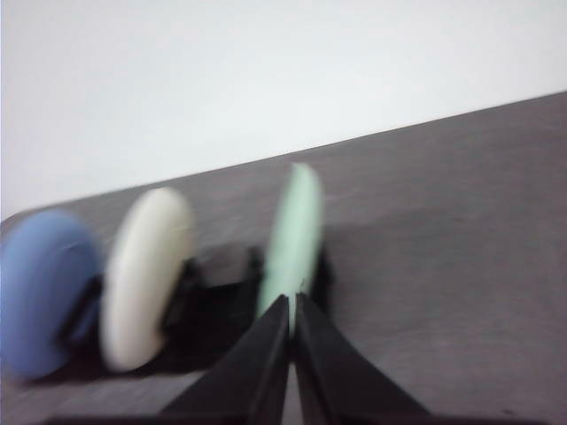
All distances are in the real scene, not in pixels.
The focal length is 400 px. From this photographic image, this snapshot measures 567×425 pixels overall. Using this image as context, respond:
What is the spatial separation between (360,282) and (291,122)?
1.299 feet

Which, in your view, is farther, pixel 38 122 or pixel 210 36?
pixel 38 122

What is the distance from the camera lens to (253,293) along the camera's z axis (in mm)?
451

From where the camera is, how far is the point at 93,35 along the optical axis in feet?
2.32

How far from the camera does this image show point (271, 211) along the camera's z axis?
656 mm

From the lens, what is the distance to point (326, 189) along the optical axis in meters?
0.65

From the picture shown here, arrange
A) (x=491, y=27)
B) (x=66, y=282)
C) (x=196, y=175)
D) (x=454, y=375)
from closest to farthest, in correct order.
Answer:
(x=454, y=375)
(x=66, y=282)
(x=491, y=27)
(x=196, y=175)

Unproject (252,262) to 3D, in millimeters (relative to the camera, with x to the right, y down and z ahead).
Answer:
(-44, 59, 462)

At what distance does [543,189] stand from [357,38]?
1.203ft

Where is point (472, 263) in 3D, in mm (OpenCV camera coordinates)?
(201, 58, 446)

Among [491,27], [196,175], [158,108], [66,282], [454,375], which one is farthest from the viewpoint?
[196,175]

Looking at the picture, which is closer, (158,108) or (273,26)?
(273,26)

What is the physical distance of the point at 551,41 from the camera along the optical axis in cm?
62.9

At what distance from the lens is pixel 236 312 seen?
1.606 ft

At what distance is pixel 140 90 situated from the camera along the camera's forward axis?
75.9 cm

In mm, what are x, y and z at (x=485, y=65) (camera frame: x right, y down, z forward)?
(321, -240, 664)

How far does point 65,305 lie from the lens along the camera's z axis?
462 millimetres

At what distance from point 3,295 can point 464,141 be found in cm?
64.2

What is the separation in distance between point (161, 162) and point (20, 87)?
29.4cm

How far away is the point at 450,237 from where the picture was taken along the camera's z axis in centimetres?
48.7

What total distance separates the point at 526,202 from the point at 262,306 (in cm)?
34.6

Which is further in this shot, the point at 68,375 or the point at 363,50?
the point at 363,50

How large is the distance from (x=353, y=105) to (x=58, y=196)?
70.1 centimetres
